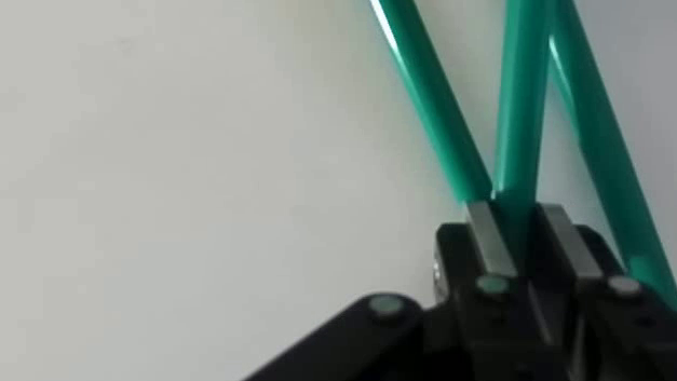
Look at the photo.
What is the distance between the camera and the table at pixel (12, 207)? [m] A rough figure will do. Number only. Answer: 0.18
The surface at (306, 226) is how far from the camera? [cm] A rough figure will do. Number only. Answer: 18
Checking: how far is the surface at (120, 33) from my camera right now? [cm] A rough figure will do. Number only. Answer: 17
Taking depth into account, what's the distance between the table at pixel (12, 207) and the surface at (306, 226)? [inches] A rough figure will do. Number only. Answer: 3
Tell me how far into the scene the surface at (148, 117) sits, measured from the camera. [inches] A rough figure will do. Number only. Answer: 7
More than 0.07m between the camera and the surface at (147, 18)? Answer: yes
